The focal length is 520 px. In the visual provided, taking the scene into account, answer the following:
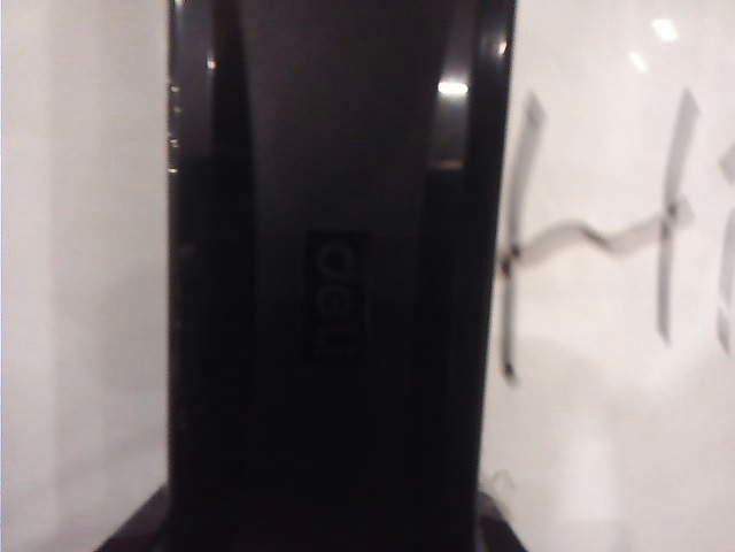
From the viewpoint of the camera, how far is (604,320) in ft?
0.453

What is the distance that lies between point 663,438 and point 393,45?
5.58 inches

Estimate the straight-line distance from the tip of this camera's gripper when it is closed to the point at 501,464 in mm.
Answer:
60

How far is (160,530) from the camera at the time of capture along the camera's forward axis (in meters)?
0.080

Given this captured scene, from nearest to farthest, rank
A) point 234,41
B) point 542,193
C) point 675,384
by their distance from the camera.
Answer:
point 234,41
point 542,193
point 675,384

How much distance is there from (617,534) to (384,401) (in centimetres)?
11.8

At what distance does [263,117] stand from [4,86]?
42mm

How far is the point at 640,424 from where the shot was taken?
15.2 cm

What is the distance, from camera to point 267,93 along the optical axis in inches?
2.92

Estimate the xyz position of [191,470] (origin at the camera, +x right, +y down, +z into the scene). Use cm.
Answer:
(-3.0, 3.1, 8.4)

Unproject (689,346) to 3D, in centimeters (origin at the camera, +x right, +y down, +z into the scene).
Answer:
(9.0, 2.0, 15.1)

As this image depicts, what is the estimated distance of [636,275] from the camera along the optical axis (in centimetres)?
13.8

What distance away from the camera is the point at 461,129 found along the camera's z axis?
7.8 cm

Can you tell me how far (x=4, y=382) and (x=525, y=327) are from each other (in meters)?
0.108

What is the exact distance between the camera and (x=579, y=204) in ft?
0.418

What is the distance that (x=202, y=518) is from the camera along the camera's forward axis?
84 millimetres

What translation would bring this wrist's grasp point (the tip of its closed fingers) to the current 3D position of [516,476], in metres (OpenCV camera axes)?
(0.046, 0.015, 0.045)

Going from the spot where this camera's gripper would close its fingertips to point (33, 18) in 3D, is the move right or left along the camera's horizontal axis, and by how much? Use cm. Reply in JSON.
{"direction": "left", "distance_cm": 4.3}

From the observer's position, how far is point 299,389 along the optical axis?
0.085 meters

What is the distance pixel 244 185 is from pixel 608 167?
0.093 metres

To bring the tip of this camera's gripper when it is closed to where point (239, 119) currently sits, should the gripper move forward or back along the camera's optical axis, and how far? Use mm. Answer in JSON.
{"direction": "back", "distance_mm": 21}

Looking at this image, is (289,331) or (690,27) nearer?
(289,331)

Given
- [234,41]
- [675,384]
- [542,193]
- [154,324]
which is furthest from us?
[675,384]

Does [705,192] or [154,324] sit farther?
[705,192]

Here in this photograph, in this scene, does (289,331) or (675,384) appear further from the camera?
(675,384)

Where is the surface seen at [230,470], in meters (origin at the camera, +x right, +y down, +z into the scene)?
(-0.024, 0.031, 0.085)
